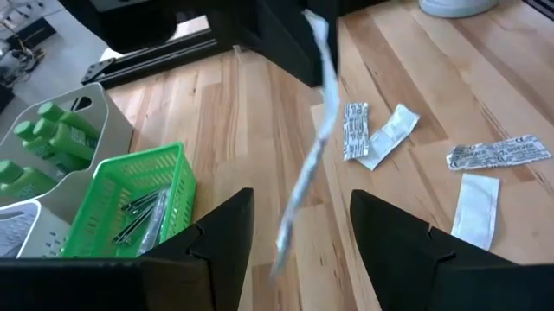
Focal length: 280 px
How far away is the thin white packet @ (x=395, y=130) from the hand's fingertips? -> 23.8 cm
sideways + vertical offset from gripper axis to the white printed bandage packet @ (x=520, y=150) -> right: 21.7 cm, down: 2.7 cm
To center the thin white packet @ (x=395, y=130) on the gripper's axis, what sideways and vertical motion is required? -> right: 11.8 cm, down: 2.2 cm
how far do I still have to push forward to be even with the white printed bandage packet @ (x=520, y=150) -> 15.2 cm
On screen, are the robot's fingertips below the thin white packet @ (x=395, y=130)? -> yes
